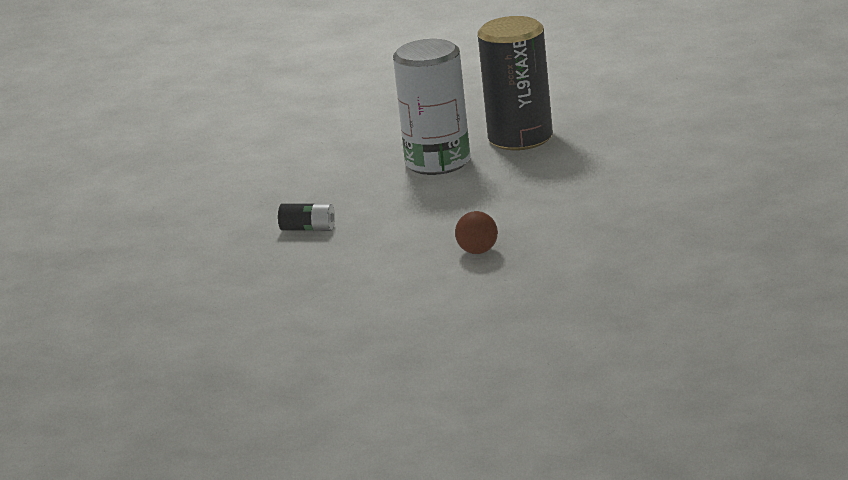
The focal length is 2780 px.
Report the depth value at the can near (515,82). 2.75 metres
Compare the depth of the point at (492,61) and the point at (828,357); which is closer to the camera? the point at (828,357)
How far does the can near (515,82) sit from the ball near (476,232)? 0.25 metres
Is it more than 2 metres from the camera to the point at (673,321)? yes
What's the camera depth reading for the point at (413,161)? 2.75 metres
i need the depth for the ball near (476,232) 2.55 metres
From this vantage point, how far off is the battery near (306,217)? 2.64 metres
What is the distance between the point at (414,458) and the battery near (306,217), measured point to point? 0.46 metres
